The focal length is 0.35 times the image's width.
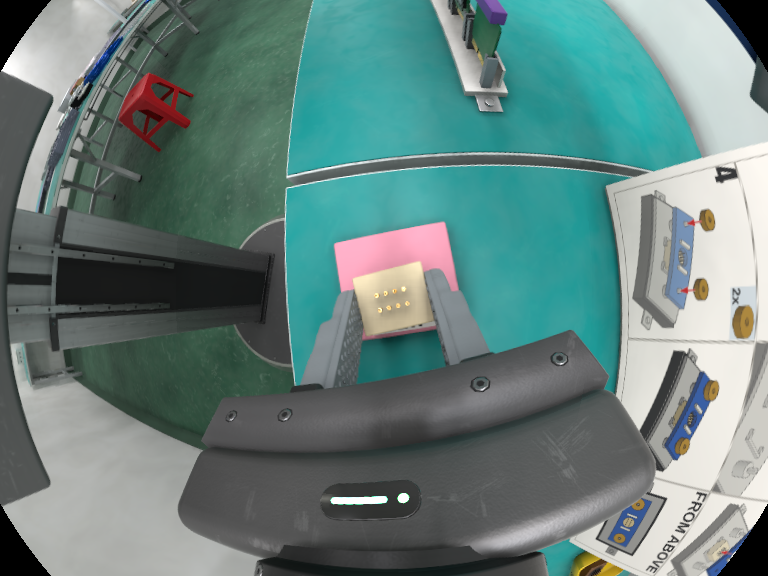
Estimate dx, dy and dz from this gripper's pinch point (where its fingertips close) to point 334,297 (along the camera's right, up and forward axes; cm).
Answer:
(-4.6, -0.4, 6.2)

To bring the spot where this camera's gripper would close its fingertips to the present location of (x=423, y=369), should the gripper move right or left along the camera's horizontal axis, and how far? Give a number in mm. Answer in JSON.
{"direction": "right", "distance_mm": 26}

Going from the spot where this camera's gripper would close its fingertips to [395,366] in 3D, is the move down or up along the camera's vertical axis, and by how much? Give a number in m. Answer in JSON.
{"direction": "down", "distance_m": 0.059}

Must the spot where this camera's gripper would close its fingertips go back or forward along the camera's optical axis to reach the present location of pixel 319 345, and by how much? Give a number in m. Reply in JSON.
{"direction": "back", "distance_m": 0.043}

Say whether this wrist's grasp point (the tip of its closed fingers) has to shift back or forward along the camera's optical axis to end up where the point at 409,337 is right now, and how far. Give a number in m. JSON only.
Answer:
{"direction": "forward", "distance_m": 0.053}

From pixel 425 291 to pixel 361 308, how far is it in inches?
1.45

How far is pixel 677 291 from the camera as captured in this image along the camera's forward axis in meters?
0.12

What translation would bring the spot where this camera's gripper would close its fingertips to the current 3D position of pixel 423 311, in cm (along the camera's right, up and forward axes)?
(1.6, -0.9, -1.0)

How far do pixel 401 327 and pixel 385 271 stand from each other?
0.105ft

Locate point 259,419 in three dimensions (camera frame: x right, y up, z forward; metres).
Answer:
(-0.035, -0.037, 0.062)

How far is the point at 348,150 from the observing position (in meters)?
0.22

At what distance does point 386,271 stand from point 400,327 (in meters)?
0.03

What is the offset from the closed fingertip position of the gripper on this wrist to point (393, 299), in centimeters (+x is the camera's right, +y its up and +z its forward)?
(0.0, -0.2, -0.7)

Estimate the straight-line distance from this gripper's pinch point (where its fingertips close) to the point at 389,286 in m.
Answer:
0.008

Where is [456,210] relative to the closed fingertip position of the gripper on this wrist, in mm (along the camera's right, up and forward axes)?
(53, 66, 49)

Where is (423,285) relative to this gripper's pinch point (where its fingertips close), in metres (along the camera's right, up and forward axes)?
(0.016, 0.005, -0.009)

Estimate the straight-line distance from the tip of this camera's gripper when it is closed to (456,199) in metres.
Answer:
0.10

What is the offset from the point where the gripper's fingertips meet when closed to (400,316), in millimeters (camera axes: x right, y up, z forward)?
(4, -12, -8)

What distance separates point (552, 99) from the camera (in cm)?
18.8

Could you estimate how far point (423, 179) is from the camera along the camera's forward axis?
206 millimetres
